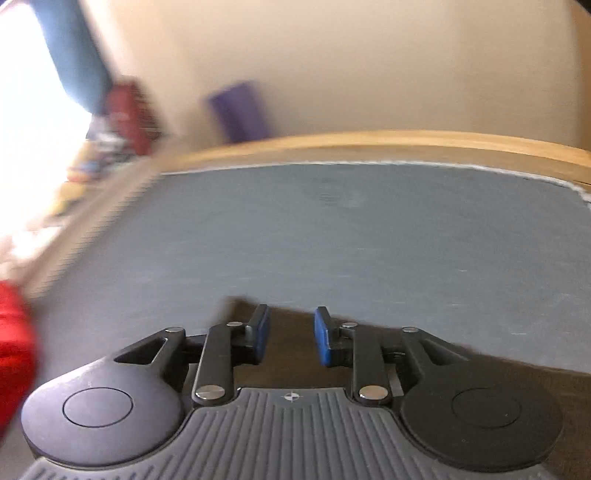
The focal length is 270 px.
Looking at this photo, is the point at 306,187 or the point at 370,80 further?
the point at 370,80

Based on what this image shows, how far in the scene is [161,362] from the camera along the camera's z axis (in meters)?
0.066

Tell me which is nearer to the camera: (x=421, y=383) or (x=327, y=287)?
(x=421, y=383)

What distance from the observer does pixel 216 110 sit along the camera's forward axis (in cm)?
103.6

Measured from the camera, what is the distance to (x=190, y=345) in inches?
3.25

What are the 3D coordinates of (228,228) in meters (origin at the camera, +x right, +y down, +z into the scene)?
(-0.120, -0.045, 0.534)

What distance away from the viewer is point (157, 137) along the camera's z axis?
122.0 cm

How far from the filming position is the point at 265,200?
0.559m

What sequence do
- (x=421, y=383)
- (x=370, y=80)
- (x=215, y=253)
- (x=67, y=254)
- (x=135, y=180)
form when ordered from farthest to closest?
(x=135, y=180) > (x=67, y=254) > (x=370, y=80) > (x=215, y=253) > (x=421, y=383)

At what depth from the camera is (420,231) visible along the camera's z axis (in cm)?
33.3

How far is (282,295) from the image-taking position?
0.348 metres

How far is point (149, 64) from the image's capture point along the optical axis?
41.80 inches

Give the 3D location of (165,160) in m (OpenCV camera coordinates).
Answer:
(-0.634, -0.460, 1.253)

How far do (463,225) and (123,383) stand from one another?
378 mm

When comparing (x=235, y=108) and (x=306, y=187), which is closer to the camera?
(x=306, y=187)

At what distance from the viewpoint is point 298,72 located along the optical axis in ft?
2.974

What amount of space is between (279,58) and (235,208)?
0.744 meters

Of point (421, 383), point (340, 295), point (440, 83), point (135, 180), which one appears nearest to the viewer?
point (421, 383)

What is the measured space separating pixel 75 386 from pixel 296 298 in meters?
0.295

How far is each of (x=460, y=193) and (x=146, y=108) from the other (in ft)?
4.618

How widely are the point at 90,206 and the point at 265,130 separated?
903mm

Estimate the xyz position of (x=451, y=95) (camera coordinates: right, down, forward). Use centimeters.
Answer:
(49.3, -47.3, 63.0)

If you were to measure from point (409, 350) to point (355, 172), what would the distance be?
0.478 metres
